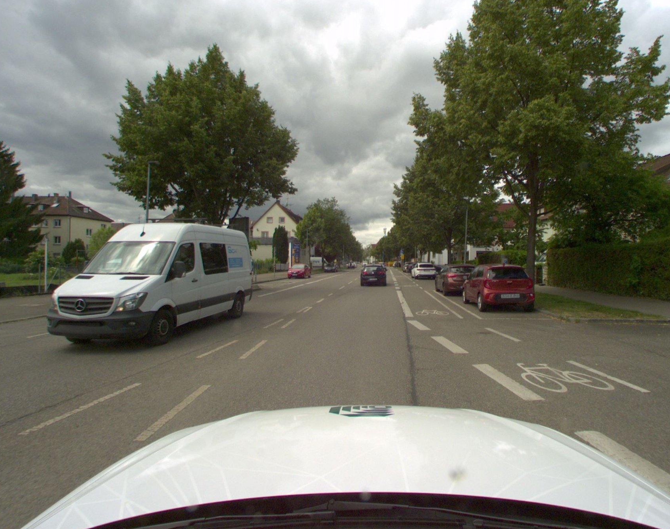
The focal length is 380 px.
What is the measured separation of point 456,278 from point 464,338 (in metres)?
9.83

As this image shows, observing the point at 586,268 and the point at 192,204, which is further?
the point at 192,204

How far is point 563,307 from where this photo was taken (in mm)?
11431

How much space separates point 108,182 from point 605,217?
989 inches

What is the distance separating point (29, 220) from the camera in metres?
59.1

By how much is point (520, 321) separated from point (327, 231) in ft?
184

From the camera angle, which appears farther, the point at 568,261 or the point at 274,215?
the point at 274,215

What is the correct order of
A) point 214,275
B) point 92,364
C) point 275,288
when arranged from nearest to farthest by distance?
1. point 92,364
2. point 214,275
3. point 275,288

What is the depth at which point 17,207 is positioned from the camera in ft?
193

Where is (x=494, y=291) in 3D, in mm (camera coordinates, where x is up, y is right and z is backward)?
(-796, 4848, -11289)

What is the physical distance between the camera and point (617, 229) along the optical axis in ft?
52.5

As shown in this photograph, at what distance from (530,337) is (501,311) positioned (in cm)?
403

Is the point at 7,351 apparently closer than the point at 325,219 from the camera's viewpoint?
Yes

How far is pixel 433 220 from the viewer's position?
101ft

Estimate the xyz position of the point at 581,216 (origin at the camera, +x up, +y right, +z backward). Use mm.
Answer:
(2592, 13395, -19967)

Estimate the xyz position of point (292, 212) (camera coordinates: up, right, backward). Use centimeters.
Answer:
(981, -785, -7315)

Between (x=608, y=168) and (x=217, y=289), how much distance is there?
12.3m

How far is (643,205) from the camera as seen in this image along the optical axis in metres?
17.1

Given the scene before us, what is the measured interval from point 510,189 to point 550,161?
708 cm

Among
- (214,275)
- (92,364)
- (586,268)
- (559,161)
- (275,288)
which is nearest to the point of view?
(92,364)

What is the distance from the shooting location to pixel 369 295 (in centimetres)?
1843

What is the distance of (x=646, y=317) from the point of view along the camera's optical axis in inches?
365

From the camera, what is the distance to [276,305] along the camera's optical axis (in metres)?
14.5
